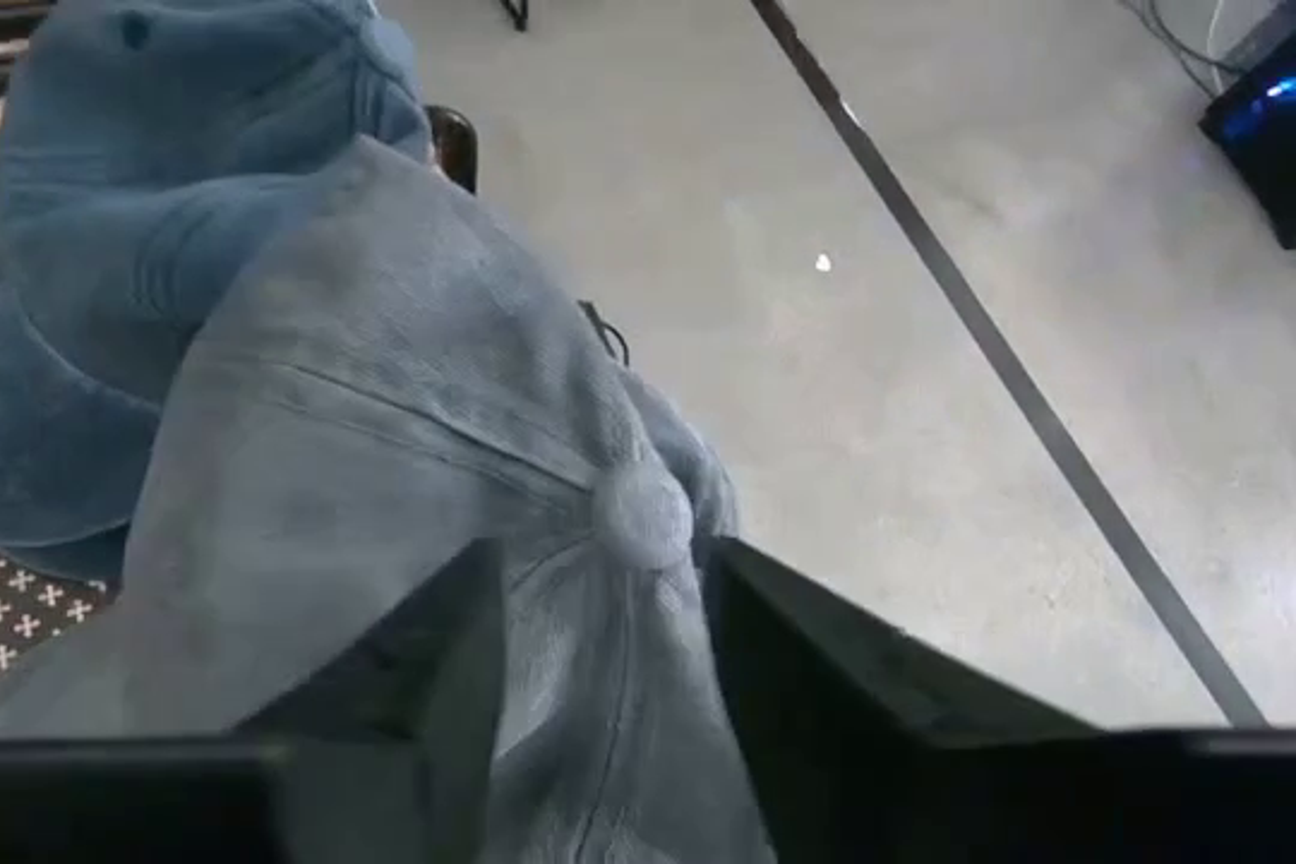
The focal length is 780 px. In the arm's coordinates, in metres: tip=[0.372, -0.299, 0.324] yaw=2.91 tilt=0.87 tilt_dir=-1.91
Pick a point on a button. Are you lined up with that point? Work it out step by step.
Button: pixel (642, 512)
Spot straight below the gripper: (603, 587)
Gap right in the picture ≈ 0.005 m
Gap up in the picture ≈ 0.010 m
Picture right, in the arm's axes = (cos(yaw), sin(yaw)) = (cos(2.91), sin(2.91)) = (-0.973, 0.230)
Picture up, in the arm's axes = (-sin(yaw), cos(yaw)) = (-0.230, -0.973)
Move = gap right × picture right + gap up × picture up = 0.005 × (-0.973, 0.230) + 0.010 × (-0.230, -0.973) = (-0.007, -0.009) m
Goal = tip + move = (0.372, -0.299) + (-0.007, -0.009) = (0.365, -0.308) m
Length of the move = √((-0.007)² + (-0.009)²) = 0.011 m
Lined up (within 0.02 m)? 0.011 < 0.02, so yes
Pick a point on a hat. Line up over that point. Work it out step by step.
Hat: pixel (409, 416)
Spot straight below the gripper: (603, 587)
Gap right in the picture ≈ -0.031 m
Gap up in the picture ≈ 0.022 m
Picture right, in the arm's axes = (cos(yaw), sin(yaw)) = (cos(2.91), sin(2.91)) = (-0.973, 0.230)
Picture up, in the arm's axes = (-sin(yaw), cos(yaw)) = (-0.230, -0.973)
Move = gap right × picture right + gap up × picture up = -0.031 × (-0.973, 0.230) + 0.022 × (-0.230, -0.973) = (0.025, -0.029) m
Goal = tip + move = (0.372, -0.299) + (0.025, -0.029) = (0.397, -0.328) m
Length of the move = √(0.025² + (-0.029)²) = 0.038 m
Lined up to begin with (within 0.02 m)? 0.038 ≥ 0.02, so no
